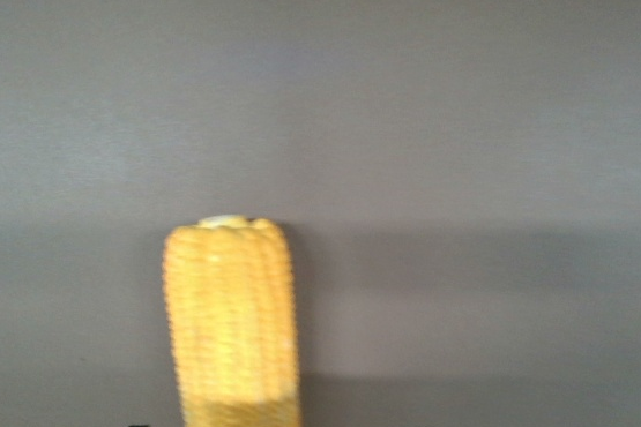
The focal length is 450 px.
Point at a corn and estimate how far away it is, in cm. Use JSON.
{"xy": [225, 263], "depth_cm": 16.5}
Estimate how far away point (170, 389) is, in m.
0.224
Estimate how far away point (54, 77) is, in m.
0.200
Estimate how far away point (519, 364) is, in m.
0.213
